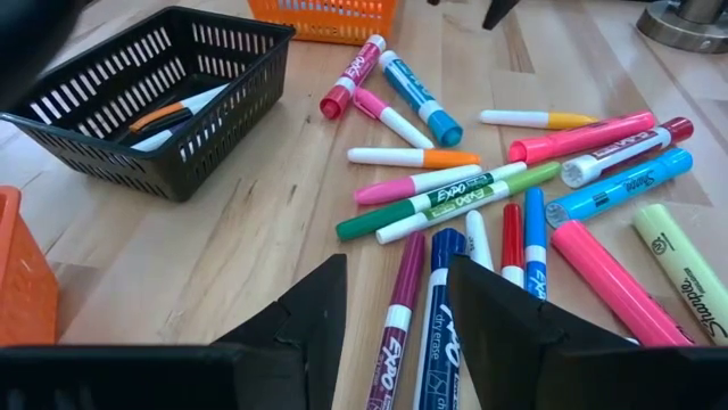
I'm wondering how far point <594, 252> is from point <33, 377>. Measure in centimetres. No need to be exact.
22 cm

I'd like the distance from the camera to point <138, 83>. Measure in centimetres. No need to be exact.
27 cm

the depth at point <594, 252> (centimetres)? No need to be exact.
19 cm

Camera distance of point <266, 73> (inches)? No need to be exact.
10 in

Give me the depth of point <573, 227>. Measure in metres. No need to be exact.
0.20 m

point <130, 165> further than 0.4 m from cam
nope

